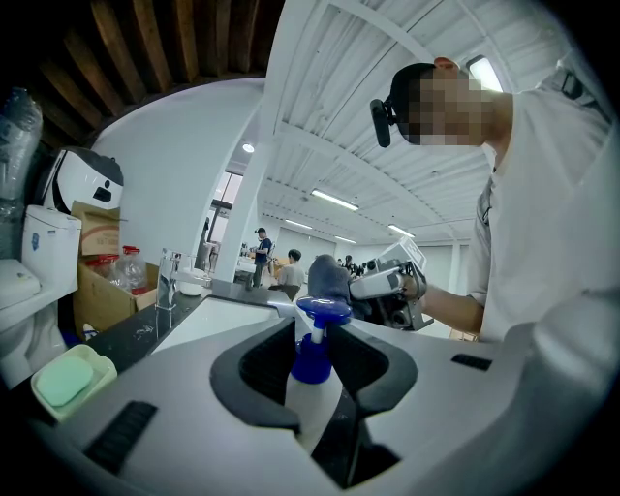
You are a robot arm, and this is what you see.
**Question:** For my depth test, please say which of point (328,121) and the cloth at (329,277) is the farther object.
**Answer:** The farther one is point (328,121).

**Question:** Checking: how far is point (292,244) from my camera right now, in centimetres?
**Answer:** 458.3 centimetres.

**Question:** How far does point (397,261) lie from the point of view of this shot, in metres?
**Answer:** 0.219 metres or so.

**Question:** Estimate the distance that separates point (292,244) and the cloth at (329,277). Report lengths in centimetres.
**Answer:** Roughly 446.6 centimetres.

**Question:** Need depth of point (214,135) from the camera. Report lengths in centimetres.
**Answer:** Somewhere near 92.7 centimetres.

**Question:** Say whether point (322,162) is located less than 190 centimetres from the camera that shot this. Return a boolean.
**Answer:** false

